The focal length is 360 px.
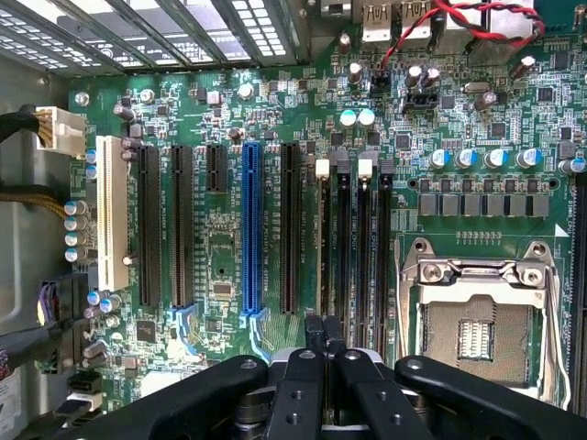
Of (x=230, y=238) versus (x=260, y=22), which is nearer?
(x=260, y=22)

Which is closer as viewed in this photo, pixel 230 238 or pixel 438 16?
pixel 438 16

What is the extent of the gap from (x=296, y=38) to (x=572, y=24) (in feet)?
0.427

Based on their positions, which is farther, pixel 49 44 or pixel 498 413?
pixel 49 44

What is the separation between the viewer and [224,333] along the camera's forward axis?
0.671 ft

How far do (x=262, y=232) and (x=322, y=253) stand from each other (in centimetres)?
3.4

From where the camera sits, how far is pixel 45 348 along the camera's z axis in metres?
0.160

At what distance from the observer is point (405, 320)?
0.186 meters

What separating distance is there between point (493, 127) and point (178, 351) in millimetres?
209

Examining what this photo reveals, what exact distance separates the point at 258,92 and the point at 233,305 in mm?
119

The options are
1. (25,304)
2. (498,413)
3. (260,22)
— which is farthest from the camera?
(25,304)

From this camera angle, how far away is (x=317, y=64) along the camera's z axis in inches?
7.49

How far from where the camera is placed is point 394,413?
0.077 meters

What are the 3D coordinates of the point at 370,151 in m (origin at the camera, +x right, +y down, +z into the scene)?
(0.039, -0.037, 0.182)

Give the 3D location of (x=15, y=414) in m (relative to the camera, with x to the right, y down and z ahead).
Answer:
(-0.152, 0.105, 0.196)

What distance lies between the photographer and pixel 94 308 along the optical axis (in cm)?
20.8

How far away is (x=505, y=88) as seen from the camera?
0.578 ft

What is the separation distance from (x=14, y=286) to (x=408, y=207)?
212mm

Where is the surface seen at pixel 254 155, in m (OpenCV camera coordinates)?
(-0.020, -0.035, 0.186)

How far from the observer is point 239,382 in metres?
0.094

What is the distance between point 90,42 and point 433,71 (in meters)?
0.163

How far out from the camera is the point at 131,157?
198 millimetres

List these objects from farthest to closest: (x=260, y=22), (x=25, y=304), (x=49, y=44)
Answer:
(x=25, y=304), (x=49, y=44), (x=260, y=22)
